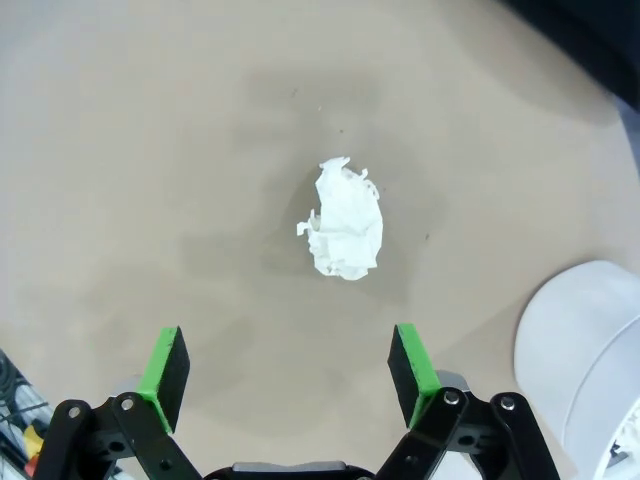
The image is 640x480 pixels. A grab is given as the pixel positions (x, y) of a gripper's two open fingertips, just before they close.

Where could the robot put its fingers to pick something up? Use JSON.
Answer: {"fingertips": [[281, 209], [391, 222]]}

